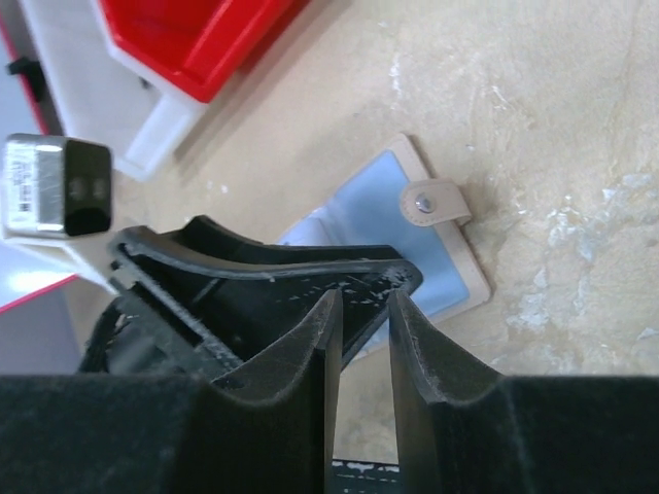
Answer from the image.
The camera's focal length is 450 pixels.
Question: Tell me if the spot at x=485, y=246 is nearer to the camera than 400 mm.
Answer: Yes

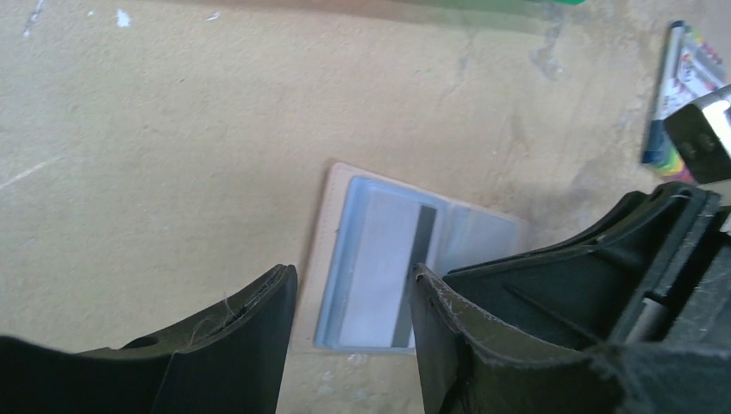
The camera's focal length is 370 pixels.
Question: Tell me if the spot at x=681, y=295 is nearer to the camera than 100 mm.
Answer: No

